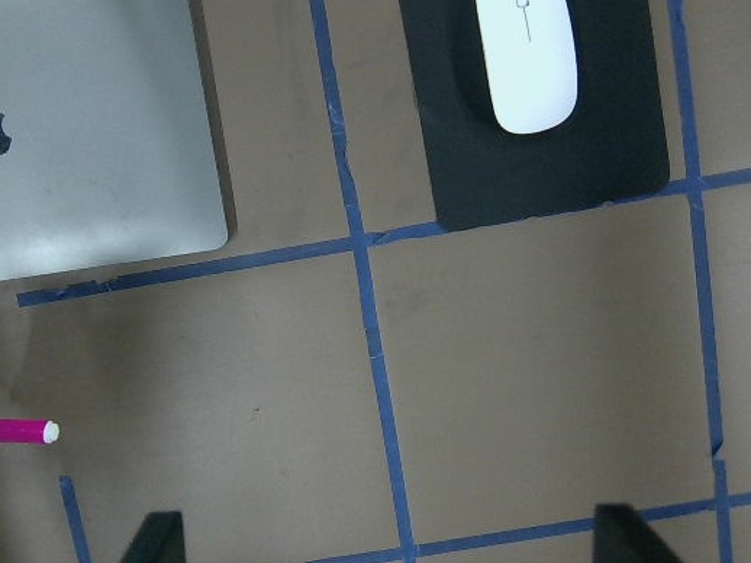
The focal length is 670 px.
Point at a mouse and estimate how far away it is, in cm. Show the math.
Position in the image: (524, 15)
Edge pixels: (482, 52), (572, 37)
Span in the image = √((572 − 482)² + (52 − 37)²) = 91 px
True span ≈ 5.9 cm
Depth = focal length × true span ÷ span in the image = 670 × 5.9 ÷ 91 = 43.4 cm
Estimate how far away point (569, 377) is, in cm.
48.9
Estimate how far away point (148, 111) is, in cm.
45.3
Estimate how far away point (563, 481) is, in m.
0.502
